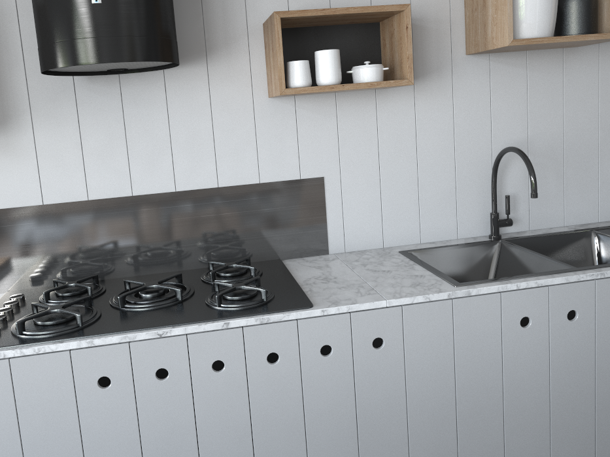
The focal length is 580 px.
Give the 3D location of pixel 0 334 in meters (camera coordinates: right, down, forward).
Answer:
(-0.84, 0.30, 1.57)

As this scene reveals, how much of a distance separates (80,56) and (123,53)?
116mm

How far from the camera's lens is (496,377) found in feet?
5.90

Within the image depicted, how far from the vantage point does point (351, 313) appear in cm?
166

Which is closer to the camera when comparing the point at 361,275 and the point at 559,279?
the point at 559,279

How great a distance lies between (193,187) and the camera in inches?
81.0

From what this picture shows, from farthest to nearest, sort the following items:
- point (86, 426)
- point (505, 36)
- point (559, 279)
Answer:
point (505, 36)
point (559, 279)
point (86, 426)

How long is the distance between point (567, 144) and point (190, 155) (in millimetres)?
1482

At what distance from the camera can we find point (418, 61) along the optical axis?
215 cm

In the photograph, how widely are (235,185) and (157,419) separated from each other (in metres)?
0.85

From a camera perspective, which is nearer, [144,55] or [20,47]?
[144,55]

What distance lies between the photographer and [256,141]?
2084 millimetres

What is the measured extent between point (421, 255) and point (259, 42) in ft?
3.20

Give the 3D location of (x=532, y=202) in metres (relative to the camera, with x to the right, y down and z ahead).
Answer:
(0.90, -0.11, 2.36)

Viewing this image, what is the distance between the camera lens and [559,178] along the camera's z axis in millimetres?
2361

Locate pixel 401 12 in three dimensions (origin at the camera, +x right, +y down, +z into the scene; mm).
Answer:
(315, -713, 1888)

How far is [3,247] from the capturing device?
1954 mm

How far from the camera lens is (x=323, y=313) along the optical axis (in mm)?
1640

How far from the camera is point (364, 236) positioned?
2.23 metres

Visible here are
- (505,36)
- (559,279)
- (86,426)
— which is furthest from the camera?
(505,36)

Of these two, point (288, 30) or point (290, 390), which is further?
point (288, 30)

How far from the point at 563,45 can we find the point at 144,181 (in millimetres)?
1585

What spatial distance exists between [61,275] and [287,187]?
2.84ft
